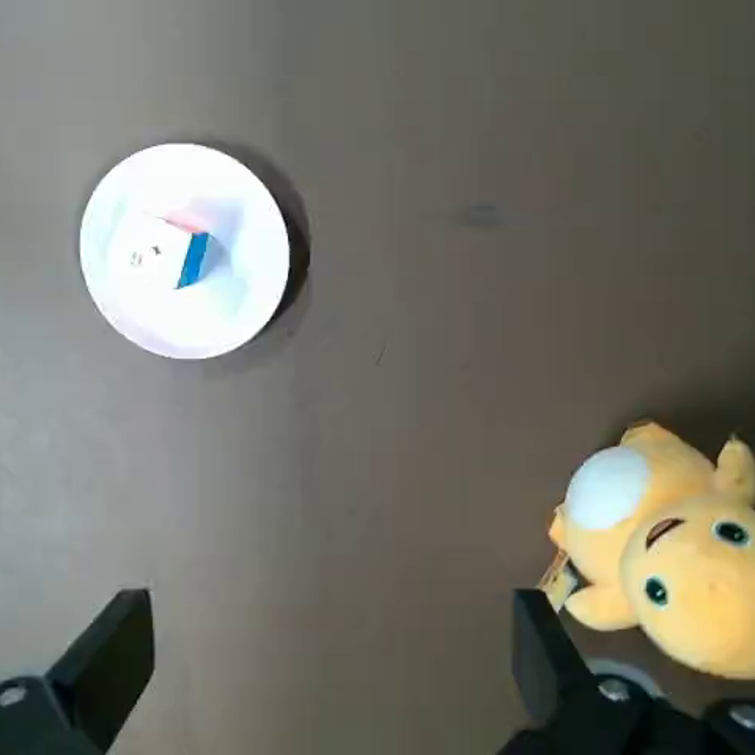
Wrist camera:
Q: If the white round plate near (183, 305) is your reference, is the yellow plush toy up or down in this image?
A: down
Q: With an aperture of 0.12 metres, is the gripper wide enough for the white round plate near (183, 305)?
A: no
Q: The yellow plush toy stays where it is. Does the white round plate near (183, 305) need to be moved left or right to reach it?
A: right
